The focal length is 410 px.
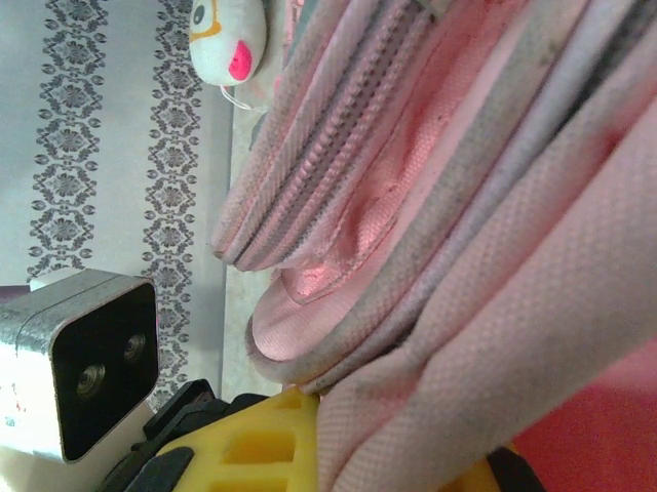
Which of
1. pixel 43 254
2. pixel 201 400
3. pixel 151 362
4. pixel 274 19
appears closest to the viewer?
pixel 151 362

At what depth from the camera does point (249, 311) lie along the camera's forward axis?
1.562 feet

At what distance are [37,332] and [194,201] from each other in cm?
53.6

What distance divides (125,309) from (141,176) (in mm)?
511

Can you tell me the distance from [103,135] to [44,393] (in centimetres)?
54.3

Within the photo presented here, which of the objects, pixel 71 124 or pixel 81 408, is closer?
pixel 81 408

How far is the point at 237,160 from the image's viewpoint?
55.0 cm

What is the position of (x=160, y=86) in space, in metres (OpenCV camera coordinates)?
(-0.248, -0.242, 0.592)

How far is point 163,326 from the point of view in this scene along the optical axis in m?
0.586

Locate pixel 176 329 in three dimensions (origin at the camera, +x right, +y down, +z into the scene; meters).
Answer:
(-0.225, 0.117, 0.594)

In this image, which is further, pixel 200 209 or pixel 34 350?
pixel 200 209

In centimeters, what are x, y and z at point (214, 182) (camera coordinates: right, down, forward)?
(-17.8, -10.5, 62.7)

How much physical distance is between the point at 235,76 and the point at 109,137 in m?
0.231

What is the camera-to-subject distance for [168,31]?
599 mm

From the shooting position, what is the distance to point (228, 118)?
2.101 feet

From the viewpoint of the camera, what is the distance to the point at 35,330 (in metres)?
0.101

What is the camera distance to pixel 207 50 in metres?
0.440

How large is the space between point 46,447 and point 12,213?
50.9 cm

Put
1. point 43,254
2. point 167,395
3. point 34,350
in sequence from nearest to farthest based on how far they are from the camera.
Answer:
1. point 34,350
2. point 43,254
3. point 167,395

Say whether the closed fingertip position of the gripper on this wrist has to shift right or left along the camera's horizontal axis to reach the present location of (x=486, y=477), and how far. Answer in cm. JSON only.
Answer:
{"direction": "right", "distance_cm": 2.1}

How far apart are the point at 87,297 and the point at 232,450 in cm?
7.5

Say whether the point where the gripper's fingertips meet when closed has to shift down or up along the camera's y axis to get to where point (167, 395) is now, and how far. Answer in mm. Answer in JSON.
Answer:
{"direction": "down", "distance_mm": 176}

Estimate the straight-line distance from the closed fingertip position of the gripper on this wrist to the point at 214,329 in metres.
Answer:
0.564

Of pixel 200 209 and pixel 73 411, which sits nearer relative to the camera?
pixel 73 411

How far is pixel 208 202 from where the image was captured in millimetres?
622

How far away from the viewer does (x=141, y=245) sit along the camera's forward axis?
1.882 ft

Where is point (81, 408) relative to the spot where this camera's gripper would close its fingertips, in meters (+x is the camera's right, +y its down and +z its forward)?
(-0.070, 0.009, 0.019)
